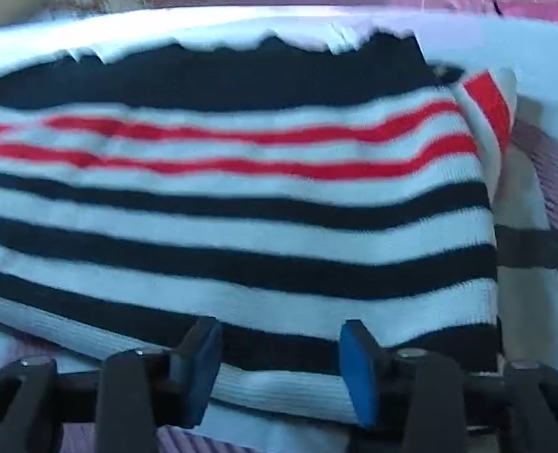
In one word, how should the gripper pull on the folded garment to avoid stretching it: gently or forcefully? Gently
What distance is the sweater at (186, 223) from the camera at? 23.9 centimeters, roughly.
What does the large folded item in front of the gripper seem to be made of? It seems to be made of soft knitted fabric.
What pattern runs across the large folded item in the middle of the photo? It has horizontal stripes in black, white and red.
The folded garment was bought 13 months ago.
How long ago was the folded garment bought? 13 months ago
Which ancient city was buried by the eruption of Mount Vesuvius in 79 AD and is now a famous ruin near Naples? The city was Pompeii.
